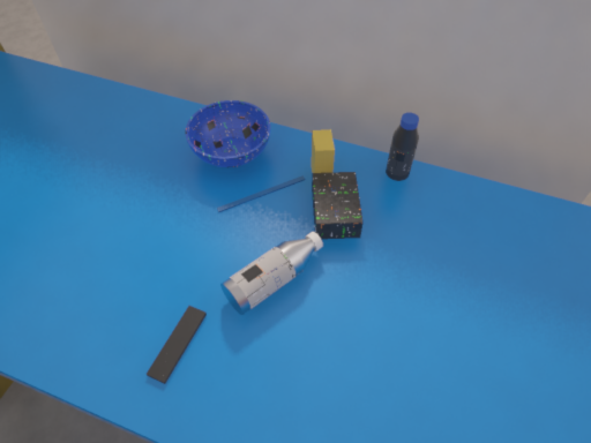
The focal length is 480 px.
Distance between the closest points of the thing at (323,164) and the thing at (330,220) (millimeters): 7 millimeters
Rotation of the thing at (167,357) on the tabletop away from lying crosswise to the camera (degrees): 66°
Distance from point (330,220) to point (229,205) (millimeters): 197 millimeters
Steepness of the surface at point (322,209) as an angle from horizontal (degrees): 0°
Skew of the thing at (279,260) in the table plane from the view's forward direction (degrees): 51°
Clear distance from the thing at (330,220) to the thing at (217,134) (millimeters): 107 millimeters
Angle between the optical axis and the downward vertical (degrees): 37°
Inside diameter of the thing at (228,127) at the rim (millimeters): 152 millimeters
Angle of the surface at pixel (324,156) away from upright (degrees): 2°
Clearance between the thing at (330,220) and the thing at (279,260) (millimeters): 12 millimeters
